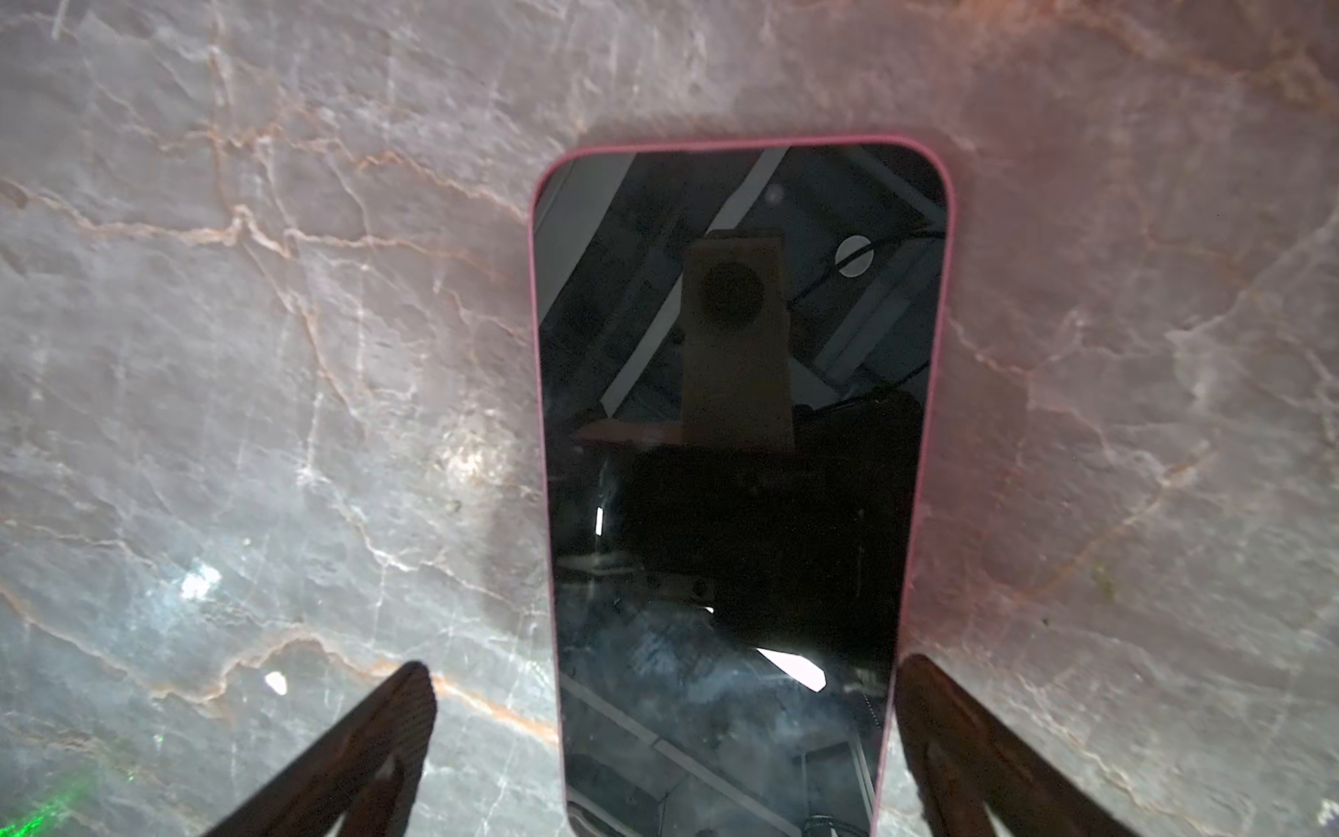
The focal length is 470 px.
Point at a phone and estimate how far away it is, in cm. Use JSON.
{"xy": [802, 405], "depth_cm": 8.8}
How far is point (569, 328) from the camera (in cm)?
9.0
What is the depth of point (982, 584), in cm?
9.5
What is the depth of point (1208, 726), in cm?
9.5
